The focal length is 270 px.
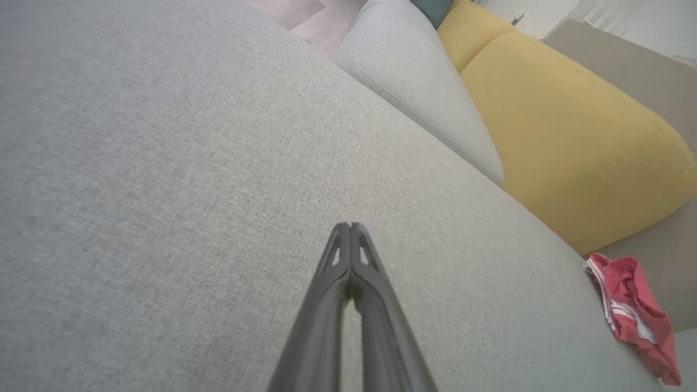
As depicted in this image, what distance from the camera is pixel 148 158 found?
153 millimetres

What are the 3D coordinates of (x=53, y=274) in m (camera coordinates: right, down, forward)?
(-0.127, 0.029, 0.108)

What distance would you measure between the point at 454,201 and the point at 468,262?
0.275 feet

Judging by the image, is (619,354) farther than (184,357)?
Yes

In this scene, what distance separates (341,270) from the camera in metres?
0.077

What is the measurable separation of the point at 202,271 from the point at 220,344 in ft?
0.124

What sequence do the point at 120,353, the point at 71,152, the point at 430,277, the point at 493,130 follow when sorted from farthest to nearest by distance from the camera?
the point at 493,130 → the point at 430,277 → the point at 71,152 → the point at 120,353

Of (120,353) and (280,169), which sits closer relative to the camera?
(120,353)

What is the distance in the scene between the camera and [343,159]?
247 millimetres

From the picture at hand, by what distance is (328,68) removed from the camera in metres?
0.373

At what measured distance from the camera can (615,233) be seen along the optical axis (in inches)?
27.31

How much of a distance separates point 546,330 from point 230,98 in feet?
1.278

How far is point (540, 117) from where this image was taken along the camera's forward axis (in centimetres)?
80.3

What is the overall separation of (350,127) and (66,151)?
226mm

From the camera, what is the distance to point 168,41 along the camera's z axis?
221mm

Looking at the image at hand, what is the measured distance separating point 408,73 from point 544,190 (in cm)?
46.7

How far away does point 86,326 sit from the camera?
106 millimetres

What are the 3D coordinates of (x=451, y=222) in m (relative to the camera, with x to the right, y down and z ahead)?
(0.112, 0.016, 0.288)

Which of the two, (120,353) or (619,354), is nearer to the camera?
(120,353)

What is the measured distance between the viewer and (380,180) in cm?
26.0

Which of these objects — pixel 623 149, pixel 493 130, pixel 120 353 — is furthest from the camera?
pixel 493 130

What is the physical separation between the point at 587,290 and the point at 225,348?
0.562 metres

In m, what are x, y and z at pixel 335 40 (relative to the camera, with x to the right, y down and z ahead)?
(-0.082, -1.074, 1.690)
